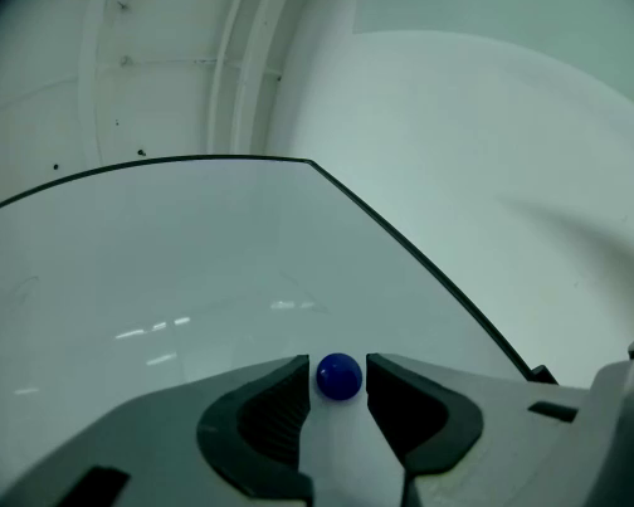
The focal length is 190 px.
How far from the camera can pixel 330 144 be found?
1063 millimetres

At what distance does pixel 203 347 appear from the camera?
0.336 ft

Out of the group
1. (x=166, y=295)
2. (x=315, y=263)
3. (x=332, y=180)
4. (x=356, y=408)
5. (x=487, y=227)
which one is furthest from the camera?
(x=487, y=227)

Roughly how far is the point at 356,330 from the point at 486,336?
6.69 inches

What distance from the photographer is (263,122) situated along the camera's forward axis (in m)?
1.769

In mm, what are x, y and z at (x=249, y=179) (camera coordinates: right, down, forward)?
(-108, -119, 291)

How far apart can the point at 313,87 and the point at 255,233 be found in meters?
1.460

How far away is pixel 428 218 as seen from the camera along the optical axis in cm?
64.1

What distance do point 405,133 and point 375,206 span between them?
0.345 metres

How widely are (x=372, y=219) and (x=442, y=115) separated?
606 mm

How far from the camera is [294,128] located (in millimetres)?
1380

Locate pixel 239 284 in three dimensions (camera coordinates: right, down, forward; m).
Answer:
(-0.061, 0.024, 0.144)

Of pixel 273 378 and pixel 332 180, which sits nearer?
pixel 273 378

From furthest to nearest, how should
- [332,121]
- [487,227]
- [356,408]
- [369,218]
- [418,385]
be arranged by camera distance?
[332,121] → [487,227] → [369,218] → [356,408] → [418,385]

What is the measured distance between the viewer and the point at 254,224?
20.6 centimetres

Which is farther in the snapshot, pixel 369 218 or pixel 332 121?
pixel 332 121

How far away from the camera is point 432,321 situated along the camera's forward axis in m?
0.161

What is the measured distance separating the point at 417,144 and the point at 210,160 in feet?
2.301

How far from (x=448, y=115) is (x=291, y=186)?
0.650 m

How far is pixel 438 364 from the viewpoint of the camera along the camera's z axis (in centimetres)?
12.9

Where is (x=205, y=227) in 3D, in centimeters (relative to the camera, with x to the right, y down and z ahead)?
(-11.5, -2.8, 18.5)

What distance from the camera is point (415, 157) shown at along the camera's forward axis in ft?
2.104
